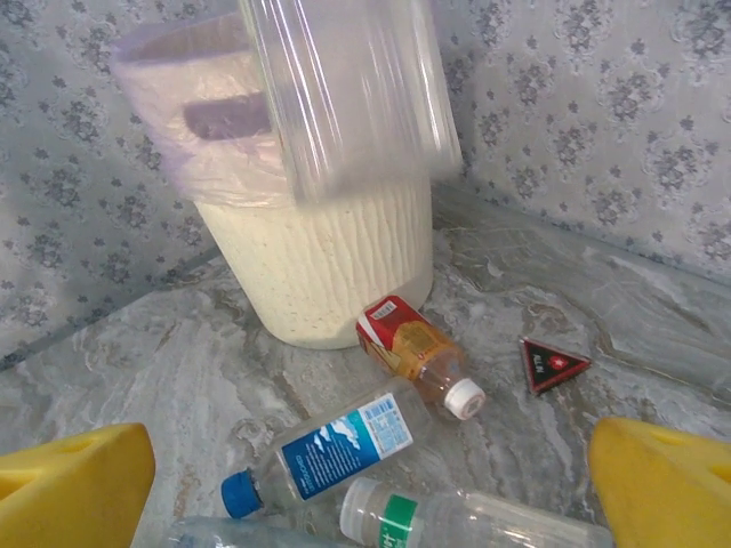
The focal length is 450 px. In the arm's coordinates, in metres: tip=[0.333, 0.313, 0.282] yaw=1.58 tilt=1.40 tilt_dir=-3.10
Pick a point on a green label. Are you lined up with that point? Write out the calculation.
Green label: pixel (396, 518)
Where the gripper would land if lowered vertically: below the image
Error right in the image ~ -0.020 m
Error up in the image ~ 0.085 m
Image right, in the arm's axes = (cos(yaw), sin(yaw)) = (cos(1.58), sin(1.58)) = (-0.009, 1.000)
Image up, in the arm's axes = (-sin(yaw), cos(yaw)) = (-1.000, -0.009)
Move = error right * image right + error up * image up = -0.020 * (-0.009, 1.000) + 0.085 * (-1.000, -0.009) = (-0.085, -0.021) m
Goal = tip + move = (0.333, 0.313) + (-0.085, -0.021) = (0.248, 0.292) m
Length of the move = sqrt((-0.085)**2 + (-0.021)**2) = 0.088 m
Lined up (within 0.02 m)? 0.088 >= 0.02, so no
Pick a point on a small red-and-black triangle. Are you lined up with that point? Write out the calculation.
Small red-and-black triangle: pixel (552, 365)
Where the gripper would land if lowered vertically: below the image
Error right in the image ~ 0.124 m
Error up in the image ~ 0.222 m
Image right, in the arm's axes = (cos(yaw), sin(yaw)) = (cos(1.58), sin(1.58)) = (-0.009, 1.000)
Image up, in the arm's axes = (-sin(yaw), cos(yaw)) = (-1.000, -0.009)
Move = error right * image right + error up * image up = 0.124 * (-0.009, 1.000) + 0.222 * (-1.000, -0.009) = (-0.223, 0.122) m
Goal = tip + move = (0.333, 0.313) + (-0.223, 0.122) = (0.110, 0.435) m
Length of the move = sqrt((-0.223)**2 + 0.122**2) = 0.254 m
Lined up (within 0.02 m)? 0.254 >= 0.02, so no
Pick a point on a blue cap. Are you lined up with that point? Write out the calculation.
Blue cap: pixel (240, 496)
Where the gripper would land if lowered vertically: below the image
Error right in the image ~ -0.133 m
Error up in the image ~ 0.114 m
Image right, in the arm's axes = (cos(yaw), sin(yaw)) = (cos(1.58), sin(1.58)) = (-0.009, 1.000)
Image up, in the arm's axes = (-sin(yaw), cos(yaw)) = (-1.000, -0.009)
Move = error right * image right + error up * image up = -0.133 * (-0.009, 1.000) + 0.114 * (-1.000, -0.009) = (-0.113, -0.134) m
Goal = tip + move = (0.333, 0.313) + (-0.113, -0.134) = (0.220, 0.179) m
Length of the move = sqrt((-0.113)**2 + (-0.134)**2) = 0.175 m
Lined up (within 0.02 m)? 0.175 >= 0.02, so no
